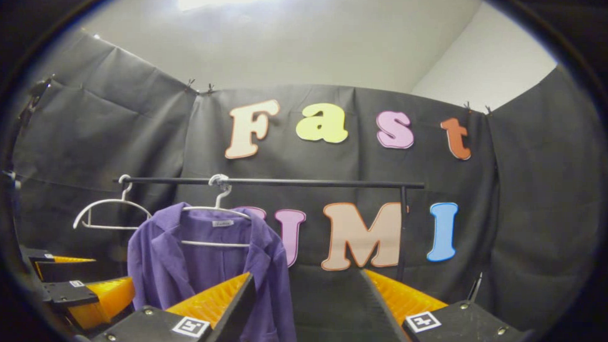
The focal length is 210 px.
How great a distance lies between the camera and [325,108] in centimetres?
98.0

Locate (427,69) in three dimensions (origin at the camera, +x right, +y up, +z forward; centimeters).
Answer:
(106.9, 105.7, 130.7)

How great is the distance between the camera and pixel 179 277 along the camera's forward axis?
310 mm

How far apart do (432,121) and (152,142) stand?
1.42m

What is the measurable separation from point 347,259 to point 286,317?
0.35m

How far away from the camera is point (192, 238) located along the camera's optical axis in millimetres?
404

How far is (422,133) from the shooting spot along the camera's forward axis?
2.867 ft

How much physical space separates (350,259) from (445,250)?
17.82 inches

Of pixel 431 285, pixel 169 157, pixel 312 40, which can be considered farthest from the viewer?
pixel 312 40

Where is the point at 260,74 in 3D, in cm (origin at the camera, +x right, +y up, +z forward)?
(-30.5, 80.0, 126.6)

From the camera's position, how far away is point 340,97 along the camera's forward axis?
101.3 cm

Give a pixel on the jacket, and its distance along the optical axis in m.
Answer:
(203,274), 0.388 m

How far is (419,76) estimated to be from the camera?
54.74 inches

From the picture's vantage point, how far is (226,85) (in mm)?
1255

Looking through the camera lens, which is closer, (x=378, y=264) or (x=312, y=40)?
(x=378, y=264)

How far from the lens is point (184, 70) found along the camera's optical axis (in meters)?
1.05

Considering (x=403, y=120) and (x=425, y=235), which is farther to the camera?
(x=403, y=120)

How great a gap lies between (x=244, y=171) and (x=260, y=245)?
49.0 centimetres
